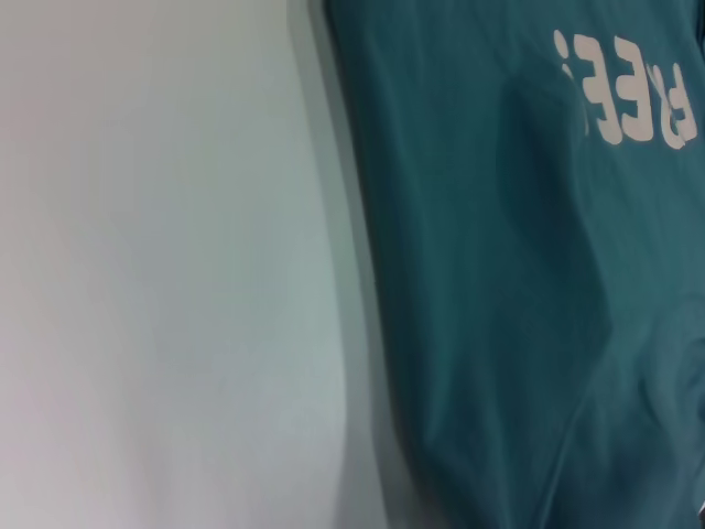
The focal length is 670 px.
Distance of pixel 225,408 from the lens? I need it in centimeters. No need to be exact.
About 16cm from the camera.
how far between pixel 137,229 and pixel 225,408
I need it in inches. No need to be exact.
About 2in, straight-line.
